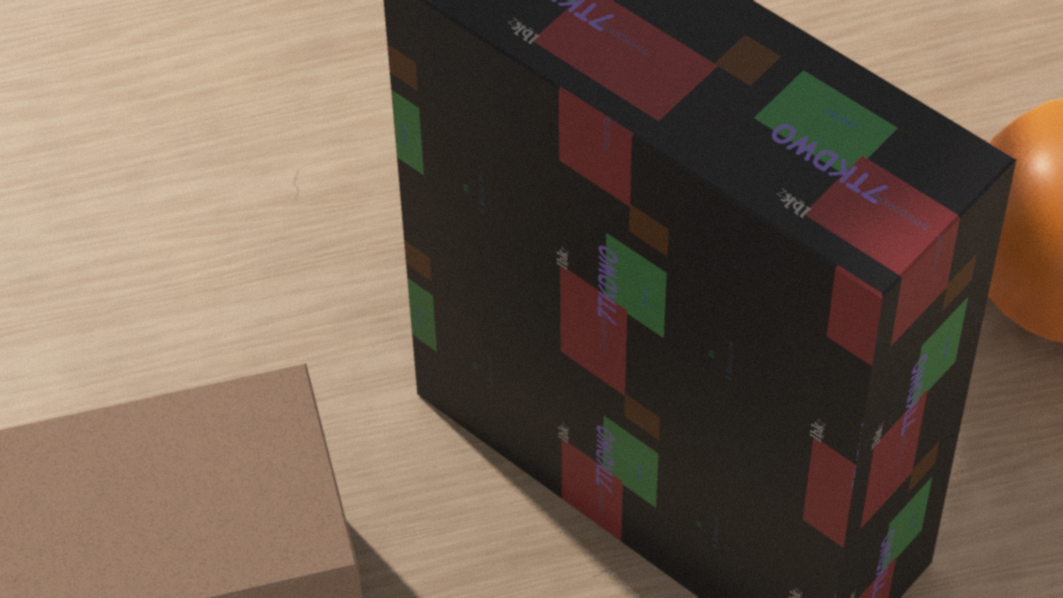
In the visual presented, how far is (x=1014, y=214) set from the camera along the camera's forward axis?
857mm

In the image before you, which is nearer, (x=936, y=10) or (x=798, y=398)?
(x=798, y=398)

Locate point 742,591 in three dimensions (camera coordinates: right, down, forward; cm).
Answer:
(6.5, 9.0, 82.2)

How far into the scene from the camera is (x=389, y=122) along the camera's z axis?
37.95 inches

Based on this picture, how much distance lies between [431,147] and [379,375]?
145mm

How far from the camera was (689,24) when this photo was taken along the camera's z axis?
28.21 inches

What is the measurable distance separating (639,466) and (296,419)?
0.105 m

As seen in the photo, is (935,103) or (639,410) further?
(935,103)

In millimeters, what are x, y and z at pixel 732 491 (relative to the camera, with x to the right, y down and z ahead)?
(59, 56, 784)

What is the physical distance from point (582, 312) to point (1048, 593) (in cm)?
18.7

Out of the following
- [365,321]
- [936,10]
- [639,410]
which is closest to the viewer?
[639,410]

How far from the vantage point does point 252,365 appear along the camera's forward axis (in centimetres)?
90.2

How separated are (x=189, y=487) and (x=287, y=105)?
0.225 m

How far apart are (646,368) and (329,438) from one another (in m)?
0.153

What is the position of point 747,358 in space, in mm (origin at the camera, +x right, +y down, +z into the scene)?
(58, 16, 728)

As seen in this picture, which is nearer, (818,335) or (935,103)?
(818,335)

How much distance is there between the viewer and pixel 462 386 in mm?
865

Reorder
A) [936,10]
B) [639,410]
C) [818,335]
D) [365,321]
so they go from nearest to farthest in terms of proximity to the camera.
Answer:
[818,335] → [639,410] → [365,321] → [936,10]

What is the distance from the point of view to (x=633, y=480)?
0.824 m

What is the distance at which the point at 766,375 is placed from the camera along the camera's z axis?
72.7 cm

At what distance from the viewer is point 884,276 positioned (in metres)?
0.667

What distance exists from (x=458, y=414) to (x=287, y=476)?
0.356ft

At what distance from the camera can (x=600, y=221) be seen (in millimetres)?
734
